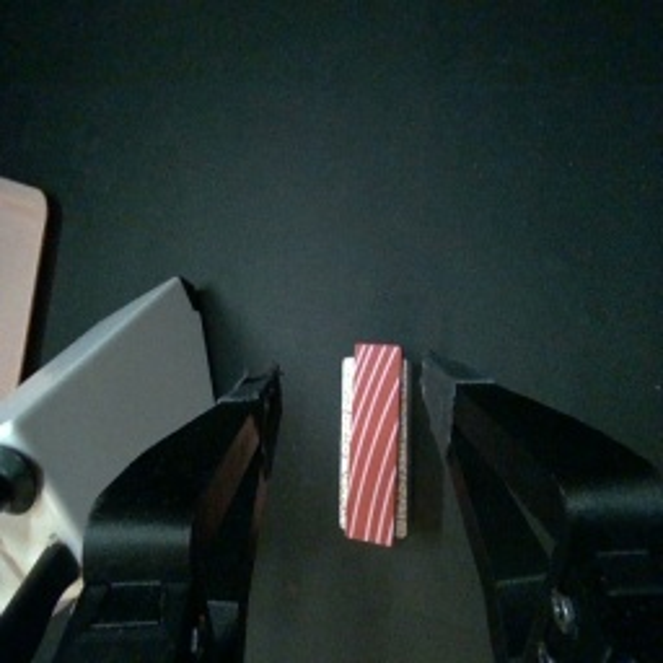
Operator: width check, the red-and-white striped block vs 0.04 m: is it wider
(yes/no)
Robot: no
